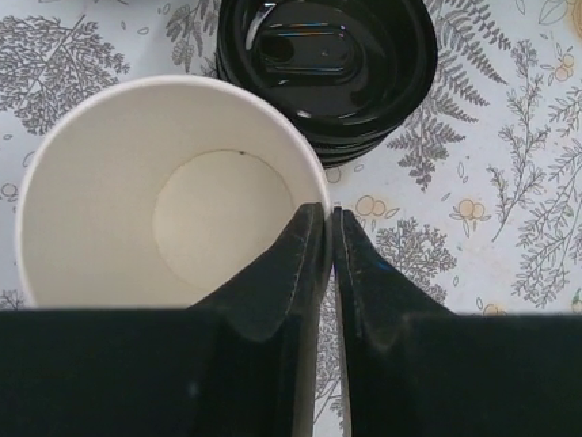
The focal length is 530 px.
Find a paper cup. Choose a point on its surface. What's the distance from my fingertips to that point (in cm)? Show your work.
Where the fingertips would meet: at (327, 220), depth: about 14.9 cm
Paper cup: at (170, 178), depth: about 20.1 cm
Forward = object depth - fingertip depth = 20.1 - 14.9 = 5.2 cm
Right of the fingertips: about -6.0 cm
Down from the fingertips: about -0.9 cm
Total distance = sqrt(forward^2 + right^2 + down^2) = sqrt(5.2^2 + (-6.0)^2 + (-0.9)^2) = 8.0 cm
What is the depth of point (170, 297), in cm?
18.7
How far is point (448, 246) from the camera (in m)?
0.297
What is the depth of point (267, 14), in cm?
22.3
